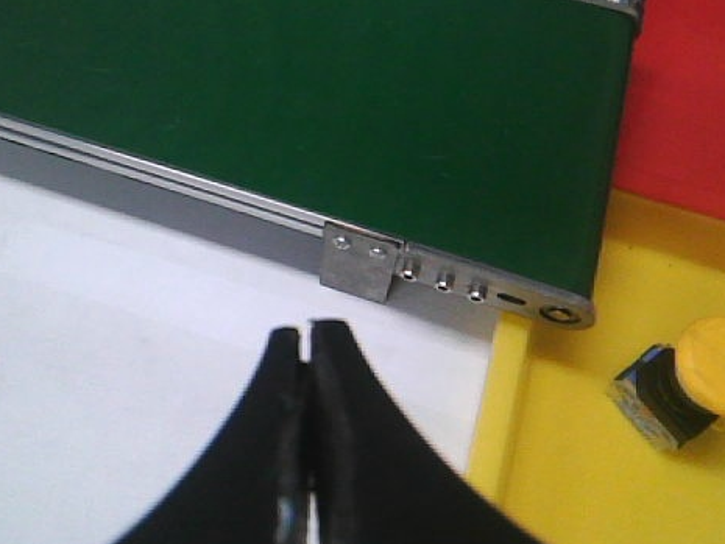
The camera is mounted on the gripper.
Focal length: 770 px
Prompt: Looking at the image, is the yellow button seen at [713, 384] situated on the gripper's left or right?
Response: right

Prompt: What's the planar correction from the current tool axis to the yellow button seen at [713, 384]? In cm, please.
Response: right by 15, down by 10

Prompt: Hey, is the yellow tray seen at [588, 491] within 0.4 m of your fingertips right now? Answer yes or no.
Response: Yes.

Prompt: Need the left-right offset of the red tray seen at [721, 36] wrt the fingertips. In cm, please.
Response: right by 24

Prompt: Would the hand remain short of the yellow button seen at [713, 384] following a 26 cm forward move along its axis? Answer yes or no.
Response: No.

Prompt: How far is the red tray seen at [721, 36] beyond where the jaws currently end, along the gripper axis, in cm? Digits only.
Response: 36

